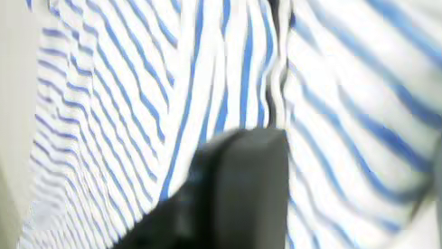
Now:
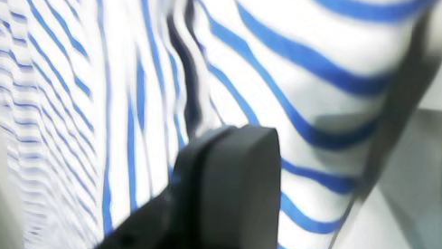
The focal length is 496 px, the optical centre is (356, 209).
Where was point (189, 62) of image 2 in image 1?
[274, 112]
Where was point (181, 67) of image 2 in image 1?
[267, 115]
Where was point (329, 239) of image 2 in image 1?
out of view
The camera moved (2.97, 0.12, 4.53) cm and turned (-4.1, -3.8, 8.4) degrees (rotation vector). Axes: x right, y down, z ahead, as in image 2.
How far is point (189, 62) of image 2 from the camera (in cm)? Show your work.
Match in image 1: (274, 112)
Lens distortion: small
Without the rotation = (274, 112) rotated by (4.1, 3.8, -8.4) degrees = (290, 87)
Shift in x = 290 − 189 = 101 px
Pixels from centre = 290 − 356 = -66 px
Depth = (focal length × move right − pixels from centre × move ahead) ÷ shift = (496 × 2.97 − (-66) × 4.53) ÷ 101 = (1473.12 − (-298.98)) ÷ 101 = 1772.1 ÷ 101 = 17.5 cm
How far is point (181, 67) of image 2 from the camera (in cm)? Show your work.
Match in image 1: (267, 115)
Lens distortion: small
Without the rotation = (267, 115) rotated by (4.1, 3.8, -8.4) degrees = (284, 91)
Shift in x = 284 − 181 = 103 px
Pixels from centre = 284 − 356 = -72 px
Depth = (focal length × move right − pixels from centre × move ahead) ÷ shift = (496 × 2.97 − (-72) × 4.53) ÷ 103 = (1473.12 − (-326.16)) ÷ 103 = 1799.28 ÷ 103 = 17.5 cm
